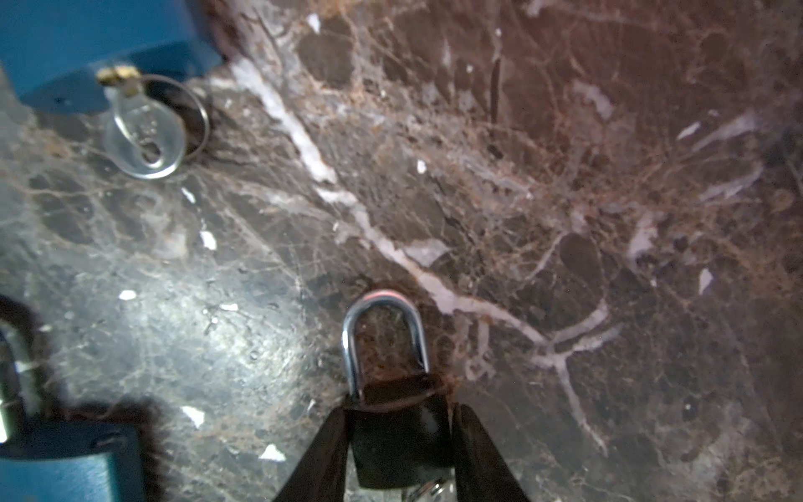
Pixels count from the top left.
Prompt: Mirror the photo across its vertical centre line. From the key seen at (143,130), which way is the black padlock seen at (397,434) now, left or right?
Response: left

Prompt: Which side of the black padlock seen at (397,434) is the inner side, facing the key seen at (143,130), in the image, right or left?
Response: left

Prompt: If a scanner read this picture from top to bottom, which of the black padlock seen at (397,434) or the key seen at (143,130) would get scanned last?
Response: the black padlock

